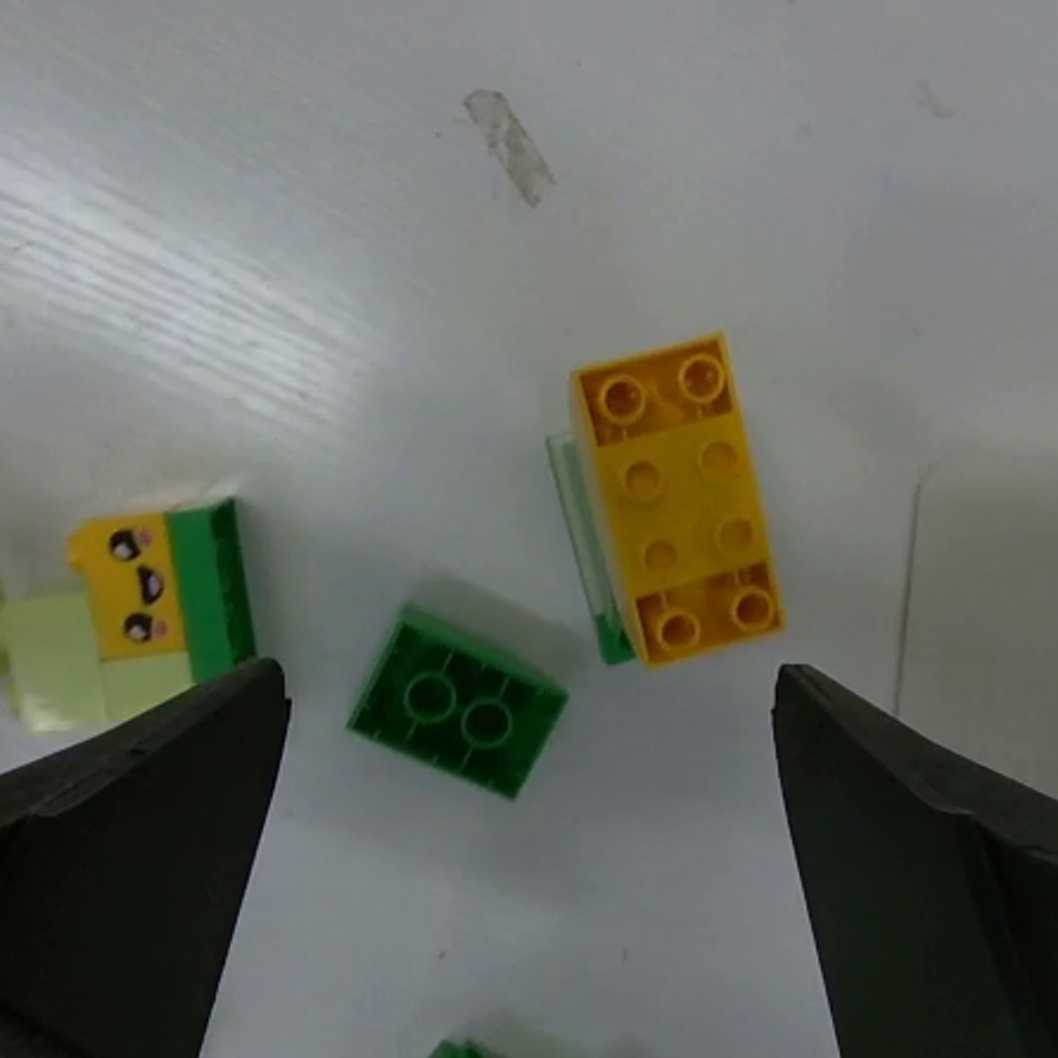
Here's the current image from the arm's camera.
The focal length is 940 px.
I need the length of the orange-yellow brick at <660, 428>. I need it in m. Digits only.
Answer: 0.062
Teleop here, how wide is the orange-yellow brick at <660, 428> so I can set the jaws, in m? Digits only.
Answer: 0.032
The green brick at <454, 700>: how wide, in m? Digits only.
Answer: 0.047
